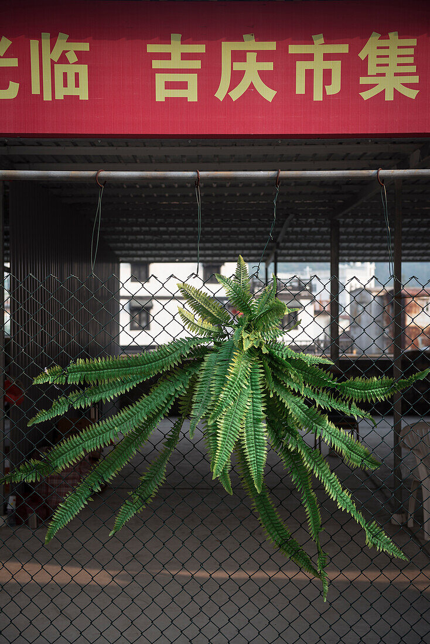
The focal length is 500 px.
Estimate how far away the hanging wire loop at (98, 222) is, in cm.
177.1
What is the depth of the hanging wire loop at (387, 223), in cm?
174.3
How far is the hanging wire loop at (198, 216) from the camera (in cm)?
173.7
